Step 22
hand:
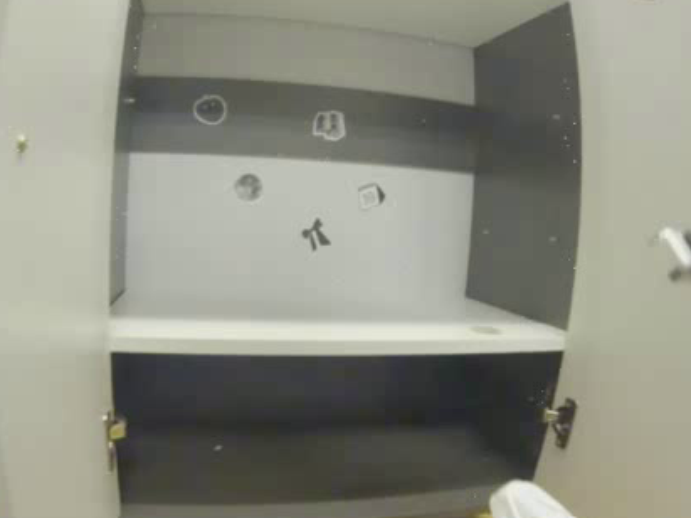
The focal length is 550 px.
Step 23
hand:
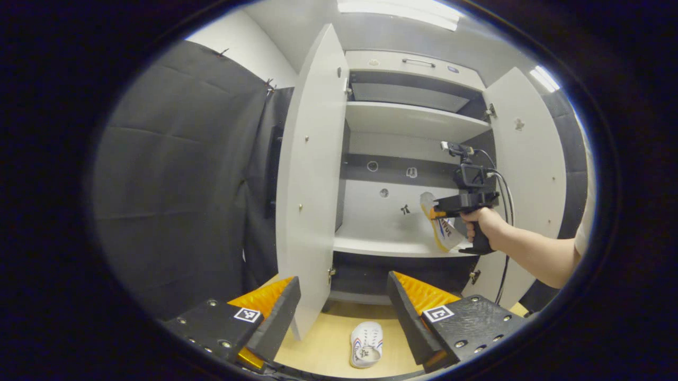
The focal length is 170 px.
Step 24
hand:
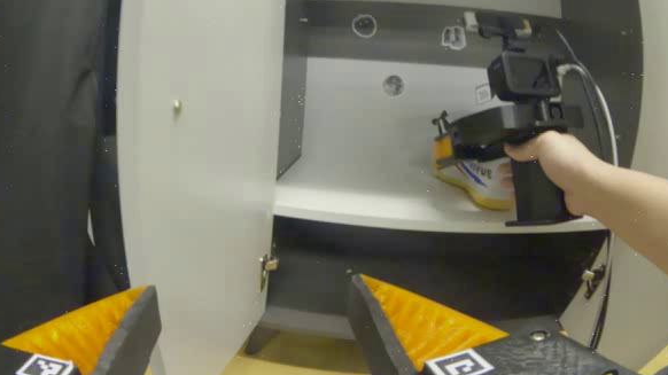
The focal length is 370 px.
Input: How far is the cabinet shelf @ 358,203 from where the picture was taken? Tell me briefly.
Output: Depth: 443 mm.
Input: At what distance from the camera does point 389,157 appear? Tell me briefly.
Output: About 612 mm.
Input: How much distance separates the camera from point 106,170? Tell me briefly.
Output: About 809 mm.
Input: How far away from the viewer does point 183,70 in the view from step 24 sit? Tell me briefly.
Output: Roughly 189 mm from the viewpoint.
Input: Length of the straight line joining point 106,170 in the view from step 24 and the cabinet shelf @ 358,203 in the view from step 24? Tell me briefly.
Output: My estimate is 709 mm.
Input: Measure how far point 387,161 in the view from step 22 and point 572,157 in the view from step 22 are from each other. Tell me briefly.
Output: 251 mm or so.
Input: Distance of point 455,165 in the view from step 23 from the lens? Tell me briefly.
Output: The depth is 551 mm.
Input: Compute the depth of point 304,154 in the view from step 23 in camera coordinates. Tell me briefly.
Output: Somewhere near 213 mm.
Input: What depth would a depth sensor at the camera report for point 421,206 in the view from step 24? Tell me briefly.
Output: Looks like 442 mm.
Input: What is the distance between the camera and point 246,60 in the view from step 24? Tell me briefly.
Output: Roughly 279 mm from the viewpoint.
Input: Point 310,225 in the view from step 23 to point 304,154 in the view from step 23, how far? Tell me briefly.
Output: Somewhere around 124 mm.
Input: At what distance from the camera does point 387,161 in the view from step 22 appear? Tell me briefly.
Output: I'd say 697 mm.
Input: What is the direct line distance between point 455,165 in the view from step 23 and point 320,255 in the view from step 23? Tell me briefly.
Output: Roughly 613 mm in a straight line.
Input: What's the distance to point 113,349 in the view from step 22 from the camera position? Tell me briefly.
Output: About 403 mm.
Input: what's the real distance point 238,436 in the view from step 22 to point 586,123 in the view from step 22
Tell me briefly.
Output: It's about 590 mm.
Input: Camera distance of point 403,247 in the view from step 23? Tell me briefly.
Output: Roughly 414 mm from the viewpoint.
